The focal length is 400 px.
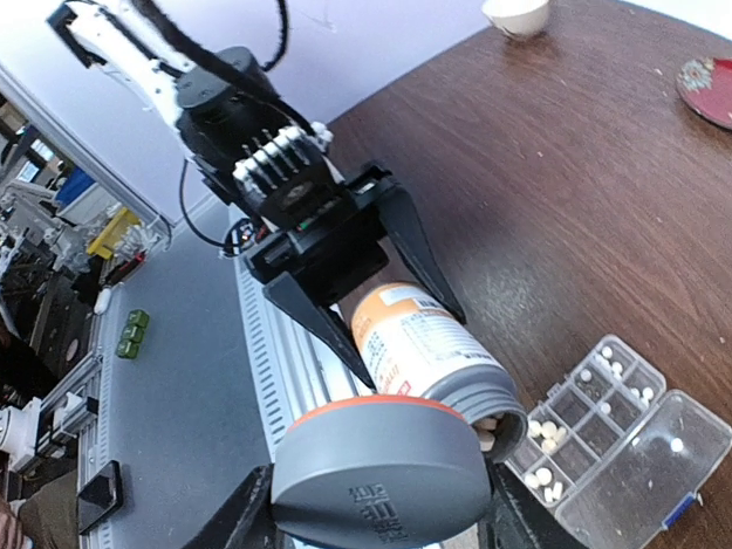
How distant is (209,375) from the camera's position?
0.47 meters

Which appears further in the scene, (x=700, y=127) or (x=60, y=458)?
(x=60, y=458)

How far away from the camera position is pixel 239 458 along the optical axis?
38.3 cm

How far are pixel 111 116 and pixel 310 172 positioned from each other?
665mm

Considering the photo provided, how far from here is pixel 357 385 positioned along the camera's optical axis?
0.37m

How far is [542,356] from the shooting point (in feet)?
0.98

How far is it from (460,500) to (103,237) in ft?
3.35

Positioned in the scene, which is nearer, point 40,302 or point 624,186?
point 624,186

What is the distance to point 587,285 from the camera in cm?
31.0

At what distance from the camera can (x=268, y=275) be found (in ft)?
0.74

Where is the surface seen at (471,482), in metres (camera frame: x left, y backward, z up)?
(-0.022, -0.072, -0.043)

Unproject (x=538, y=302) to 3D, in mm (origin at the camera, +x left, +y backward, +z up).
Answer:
(-151, -326, -25)

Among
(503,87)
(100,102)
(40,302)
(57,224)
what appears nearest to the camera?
(503,87)

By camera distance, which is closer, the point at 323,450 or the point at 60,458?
the point at 323,450

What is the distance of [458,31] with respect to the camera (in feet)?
2.28

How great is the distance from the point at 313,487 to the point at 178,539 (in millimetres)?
443

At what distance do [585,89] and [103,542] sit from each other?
937 millimetres

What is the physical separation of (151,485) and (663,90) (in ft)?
2.75

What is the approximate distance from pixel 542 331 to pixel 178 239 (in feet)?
2.23

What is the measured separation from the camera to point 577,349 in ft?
0.94

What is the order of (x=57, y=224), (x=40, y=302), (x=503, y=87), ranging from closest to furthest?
(x=503, y=87) < (x=57, y=224) < (x=40, y=302)

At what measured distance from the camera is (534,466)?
0.834ft

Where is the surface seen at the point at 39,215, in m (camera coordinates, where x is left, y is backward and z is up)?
(1.088, -1.003, 0.193)
